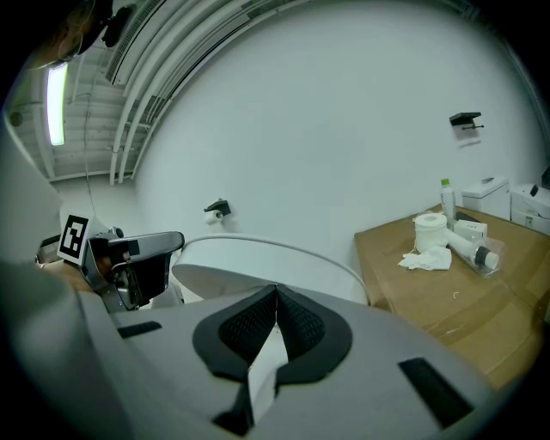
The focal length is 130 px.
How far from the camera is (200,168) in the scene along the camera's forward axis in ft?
3.015

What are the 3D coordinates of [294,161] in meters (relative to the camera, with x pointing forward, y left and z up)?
(0.662, -0.095, 0.315)

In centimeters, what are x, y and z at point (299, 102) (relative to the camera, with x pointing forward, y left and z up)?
(56.8, -12.7, 65.3)

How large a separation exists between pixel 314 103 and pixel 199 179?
97.3cm

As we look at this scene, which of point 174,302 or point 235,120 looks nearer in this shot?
point 174,302

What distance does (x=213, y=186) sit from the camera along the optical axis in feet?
2.969

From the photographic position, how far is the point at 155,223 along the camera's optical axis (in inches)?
59.04

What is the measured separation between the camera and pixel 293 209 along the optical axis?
2.370ft

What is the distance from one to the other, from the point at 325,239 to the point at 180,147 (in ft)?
4.786

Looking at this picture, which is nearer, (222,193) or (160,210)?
(222,193)

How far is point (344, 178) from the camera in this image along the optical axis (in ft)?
1.929

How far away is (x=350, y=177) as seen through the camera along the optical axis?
1.890 feet

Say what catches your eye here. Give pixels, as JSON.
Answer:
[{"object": "lid", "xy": [259, 266]}]

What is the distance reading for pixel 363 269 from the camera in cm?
49.4

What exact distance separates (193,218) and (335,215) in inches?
45.63

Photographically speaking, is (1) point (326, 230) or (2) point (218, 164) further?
(2) point (218, 164)

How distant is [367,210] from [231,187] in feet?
2.722

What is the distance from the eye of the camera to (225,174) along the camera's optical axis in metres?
0.842
